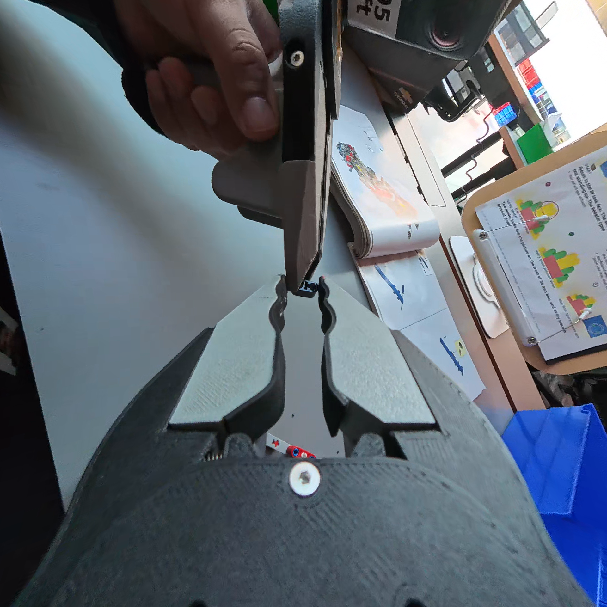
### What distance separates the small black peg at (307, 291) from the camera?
15 cm from the camera.

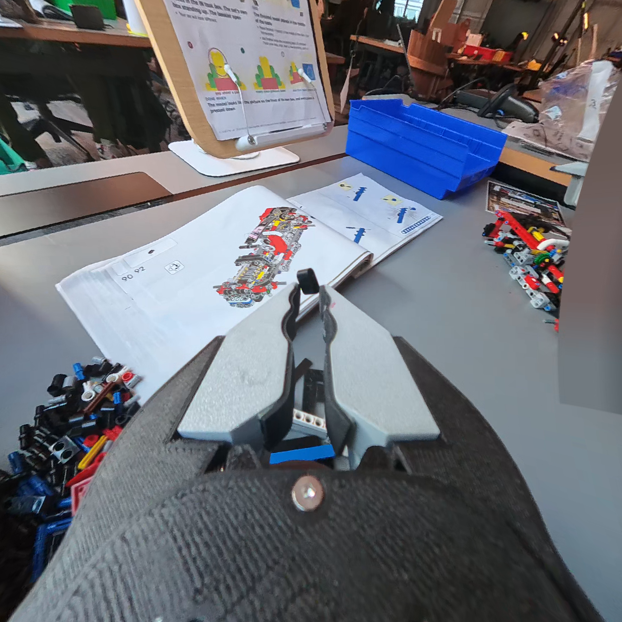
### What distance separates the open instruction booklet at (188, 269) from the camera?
28 cm from the camera.

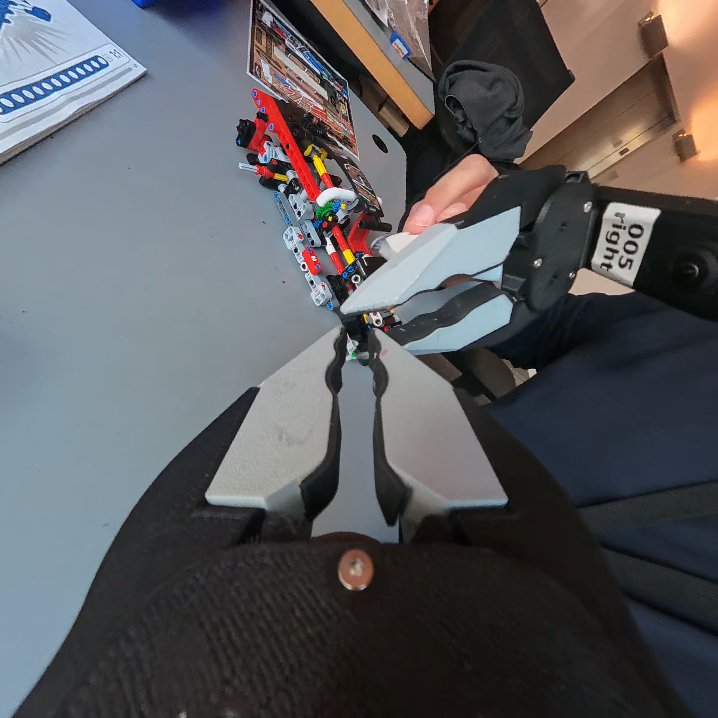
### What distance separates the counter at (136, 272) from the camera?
18 cm from the camera.

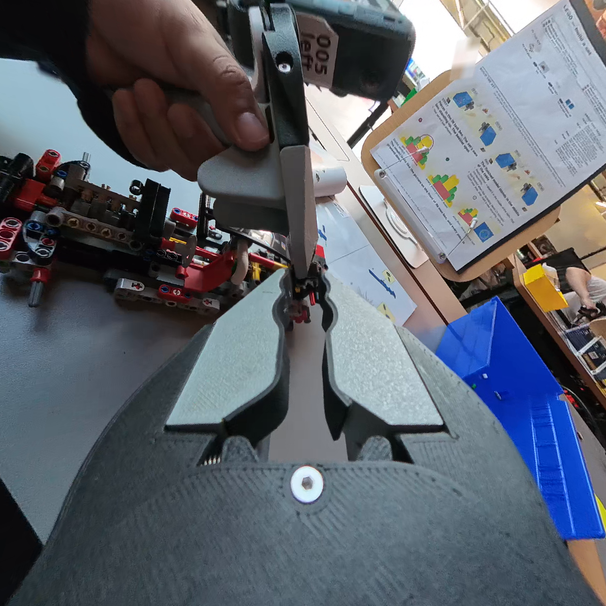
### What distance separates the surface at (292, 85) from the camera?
13 cm from the camera.

